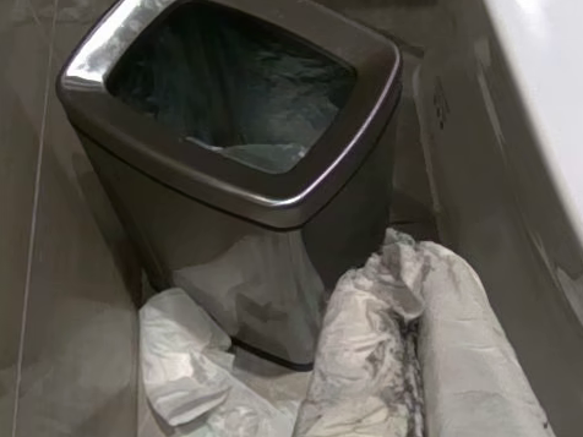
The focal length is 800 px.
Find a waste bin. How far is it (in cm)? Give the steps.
Location: (230, 88)
Edges: (150, 279), (311, 0)
Apparent span = √((311 - 150)² + (279 - 0)²) = 322 px
Actual span ≈ 29.4 cm
Distance = focal length × actual span / apparent span = 800 × 29.4 / 322 = 73.0 cm
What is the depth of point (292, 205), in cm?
53.6
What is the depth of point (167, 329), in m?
0.78
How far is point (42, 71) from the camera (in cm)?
59.3
